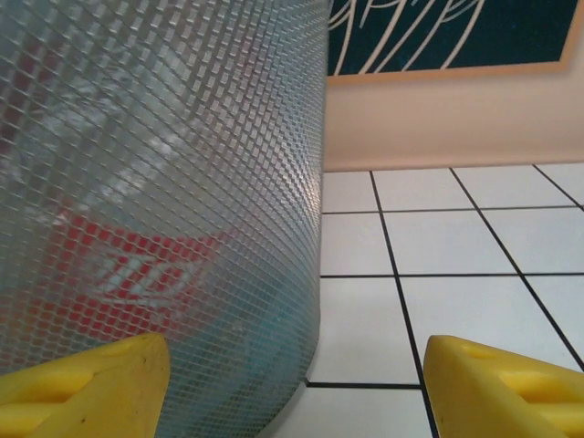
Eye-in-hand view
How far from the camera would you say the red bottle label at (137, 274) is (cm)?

10.8cm.

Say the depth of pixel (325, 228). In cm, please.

37.0cm.

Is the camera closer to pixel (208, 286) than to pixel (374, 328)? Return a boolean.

True

